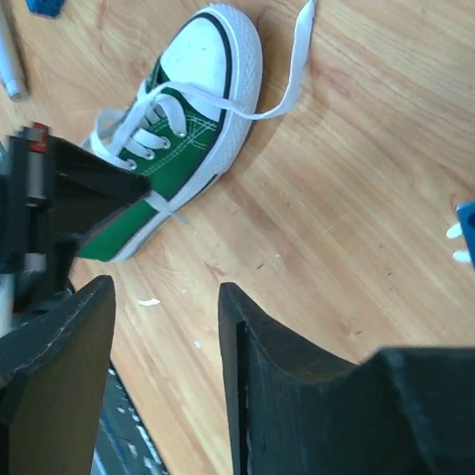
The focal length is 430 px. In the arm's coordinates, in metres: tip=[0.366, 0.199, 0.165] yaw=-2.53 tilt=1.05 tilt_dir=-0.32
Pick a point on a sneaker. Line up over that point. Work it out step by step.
Sneaker: pixel (172, 139)
Spot straight below the gripper: (356, 245)
Offset right in the picture: about -0.117 m
Offset up in the picture: about 0.070 m
Picture right, in the arm's axes = (cos(yaw), sin(yaw)) = (cos(-2.53), sin(-2.53)) = (-0.819, -0.574)
Picture up, in the arm's axes = (-sin(yaw), cos(yaw)) = (0.574, -0.819)
Move = offset right * picture right + offset up * picture up = -0.117 * (-0.819, -0.574) + 0.070 * (0.574, -0.819) = (0.136, 0.010) m
New position = tip + move = (0.366, 0.199) + (0.136, 0.010) = (0.502, 0.209) m
Distance to move = sqrt(0.136^2 + 0.010^2) = 0.136 m
Lined up already (within 0.02 m)? 0.136 >= 0.02, so no
